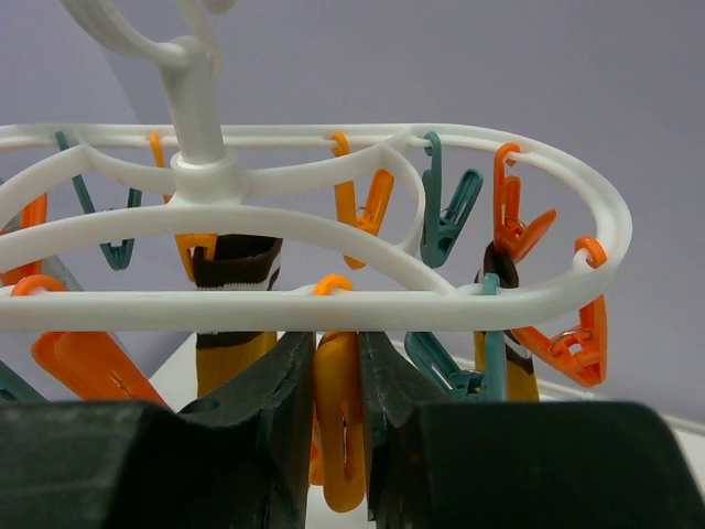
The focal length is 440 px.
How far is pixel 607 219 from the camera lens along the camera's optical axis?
0.509 ft

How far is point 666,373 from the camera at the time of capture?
18.24 inches

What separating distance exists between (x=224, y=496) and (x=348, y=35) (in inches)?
16.94

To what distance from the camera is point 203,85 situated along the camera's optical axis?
0.137 metres

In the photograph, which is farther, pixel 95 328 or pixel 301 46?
pixel 301 46

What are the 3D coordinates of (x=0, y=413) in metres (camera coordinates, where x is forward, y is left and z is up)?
(0.035, 0.029, -0.012)

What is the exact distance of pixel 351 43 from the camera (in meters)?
0.403

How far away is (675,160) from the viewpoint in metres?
0.336

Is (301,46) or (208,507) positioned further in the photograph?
(301,46)

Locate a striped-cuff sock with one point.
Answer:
(237,265)

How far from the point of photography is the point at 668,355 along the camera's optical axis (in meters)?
0.450

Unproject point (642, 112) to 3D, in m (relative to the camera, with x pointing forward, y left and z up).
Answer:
(0.327, -0.219, 0.117)

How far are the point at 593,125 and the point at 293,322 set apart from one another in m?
0.338

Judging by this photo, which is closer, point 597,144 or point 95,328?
point 95,328

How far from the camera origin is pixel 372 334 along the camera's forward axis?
118mm

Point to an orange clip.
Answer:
(342, 453)

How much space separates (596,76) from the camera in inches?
12.89

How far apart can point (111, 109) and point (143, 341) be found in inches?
13.10

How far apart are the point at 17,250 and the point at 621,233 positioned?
0.658 ft
